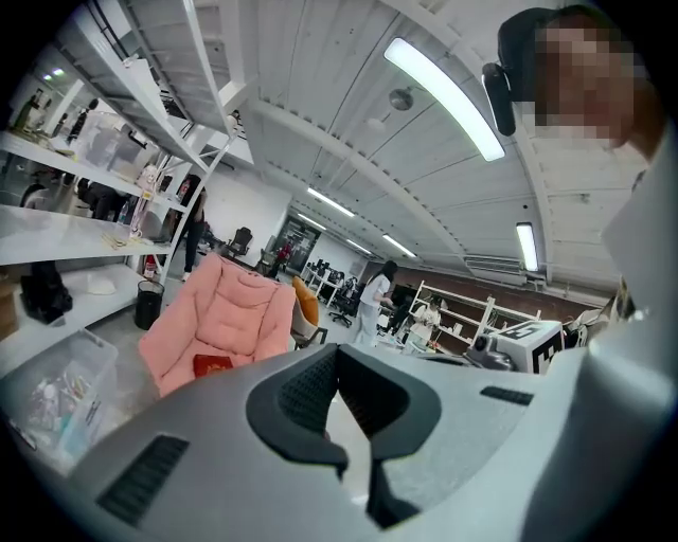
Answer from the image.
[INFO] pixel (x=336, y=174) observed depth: 2.72m
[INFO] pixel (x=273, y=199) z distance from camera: 4.63m
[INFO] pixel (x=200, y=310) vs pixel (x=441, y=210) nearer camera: pixel (x=200, y=310)
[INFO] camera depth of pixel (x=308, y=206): 5.00m
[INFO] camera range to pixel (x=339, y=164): 2.66m
